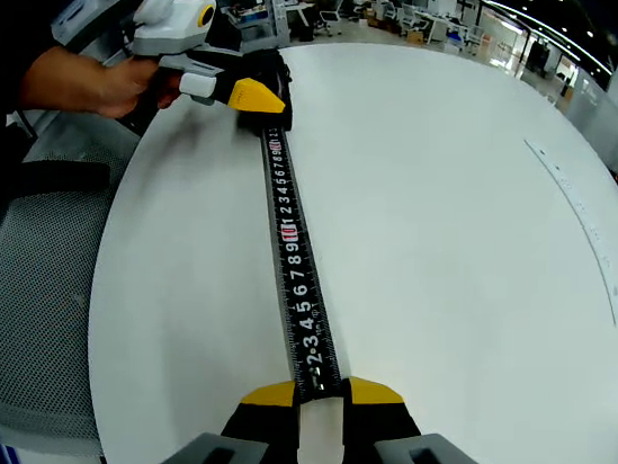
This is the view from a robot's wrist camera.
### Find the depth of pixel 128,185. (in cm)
24.1

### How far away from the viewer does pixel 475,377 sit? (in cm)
10.8

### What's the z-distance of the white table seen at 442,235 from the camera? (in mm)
163

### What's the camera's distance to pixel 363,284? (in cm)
15.0

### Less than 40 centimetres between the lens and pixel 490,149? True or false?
True.

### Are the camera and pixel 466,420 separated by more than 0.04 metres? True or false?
True.

